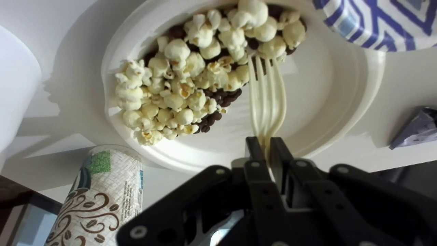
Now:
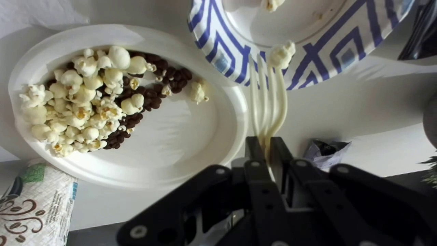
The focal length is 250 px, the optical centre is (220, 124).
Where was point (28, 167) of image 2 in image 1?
[93, 156]
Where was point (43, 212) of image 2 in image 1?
[116, 206]
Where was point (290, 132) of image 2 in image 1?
[393, 100]
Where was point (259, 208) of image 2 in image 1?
on the gripper
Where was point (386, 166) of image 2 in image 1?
out of view
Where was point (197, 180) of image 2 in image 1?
on the gripper
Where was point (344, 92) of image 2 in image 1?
out of view
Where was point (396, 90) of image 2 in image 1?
out of view
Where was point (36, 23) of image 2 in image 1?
out of view
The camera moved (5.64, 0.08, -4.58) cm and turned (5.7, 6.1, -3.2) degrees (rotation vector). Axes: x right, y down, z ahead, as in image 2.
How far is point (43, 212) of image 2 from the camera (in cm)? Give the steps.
In image 1: (116, 206)
Lens distortion: small
Without the rotation = (116, 206) rotated by (-5.7, -6.1, 3.2) degrees = (73, 233)
Disparity in x = 73 − 43 = 30 px
Pixels from centre = 73 − 220 = -147 px
Depth = (focal length × move right − pixels from centre × move ahead) ÷ disparity = (250 × 5.64 − (-147) × (-4.58)) ÷ 30 = (1410 − 673.26) ÷ 30 = 736.74 ÷ 30 = 24.6 cm
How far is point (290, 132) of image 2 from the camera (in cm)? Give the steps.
In image 1: (393, 100)
Lens distortion: small
Without the rotation = (393, 100) rotated by (-5.7, -6.1, 3.2) degrees = (356, 134)
Disparity in x = 356 − 290 = 66 px
Pixels from centre = 356 − 220 = 136 px
Depth = (focal length × move right − pixels from centre × move ahead) ÷ disparity = (250 × 5.64 − 136 × (-4.58)) ÷ 66 = (1410 − (-622.88)) ÷ 66 = 2032.88 ÷ 66 = 30.8 cm
